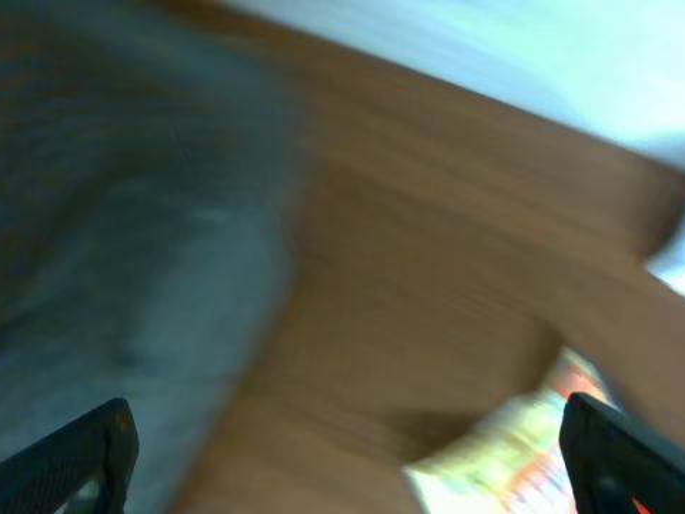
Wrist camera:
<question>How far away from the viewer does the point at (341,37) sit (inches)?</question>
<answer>23 in</answer>
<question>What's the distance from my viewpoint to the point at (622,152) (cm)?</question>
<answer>52 cm</answer>
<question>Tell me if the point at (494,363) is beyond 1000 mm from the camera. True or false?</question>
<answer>false</answer>
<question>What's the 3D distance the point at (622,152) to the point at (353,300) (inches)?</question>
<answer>14 in</answer>
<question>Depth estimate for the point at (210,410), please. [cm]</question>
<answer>45 cm</answer>
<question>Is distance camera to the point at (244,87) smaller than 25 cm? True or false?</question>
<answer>false</answer>
